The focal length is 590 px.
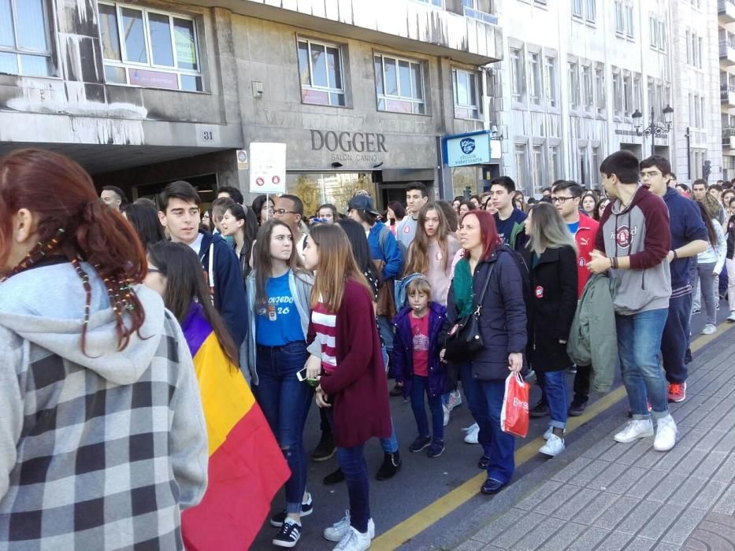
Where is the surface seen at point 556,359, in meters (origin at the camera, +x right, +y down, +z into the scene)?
(1.41, 0.63, 4.42)

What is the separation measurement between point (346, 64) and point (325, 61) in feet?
1.96

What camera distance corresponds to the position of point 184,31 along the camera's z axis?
1258 centimetres

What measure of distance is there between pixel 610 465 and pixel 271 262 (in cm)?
258

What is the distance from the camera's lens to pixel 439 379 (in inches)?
179

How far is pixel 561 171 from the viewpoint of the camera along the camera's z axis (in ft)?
78.4

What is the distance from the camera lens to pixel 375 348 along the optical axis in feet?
10.7

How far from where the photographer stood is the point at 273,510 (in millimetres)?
3898

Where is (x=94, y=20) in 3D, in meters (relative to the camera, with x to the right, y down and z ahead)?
(-4.98, -4.65, 10.80)

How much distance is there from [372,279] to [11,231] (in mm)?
4311

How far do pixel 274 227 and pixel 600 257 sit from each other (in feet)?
7.44

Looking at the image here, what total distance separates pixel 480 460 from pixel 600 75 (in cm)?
2650

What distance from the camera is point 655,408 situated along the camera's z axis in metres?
4.27

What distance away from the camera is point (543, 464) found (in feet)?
13.6

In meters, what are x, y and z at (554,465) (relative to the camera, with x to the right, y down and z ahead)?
(1.27, 1.29, 4.01)

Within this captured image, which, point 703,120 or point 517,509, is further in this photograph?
point 703,120

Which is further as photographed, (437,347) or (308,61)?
(308,61)

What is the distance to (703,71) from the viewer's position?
123ft

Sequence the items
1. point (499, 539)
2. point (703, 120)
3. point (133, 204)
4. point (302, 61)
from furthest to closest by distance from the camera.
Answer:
point (703, 120) > point (302, 61) > point (133, 204) > point (499, 539)

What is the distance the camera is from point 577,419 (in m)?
5.10

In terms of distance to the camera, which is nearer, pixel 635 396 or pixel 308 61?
pixel 635 396

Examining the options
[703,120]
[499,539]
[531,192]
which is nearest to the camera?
[499,539]

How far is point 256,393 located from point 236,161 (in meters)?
10.3
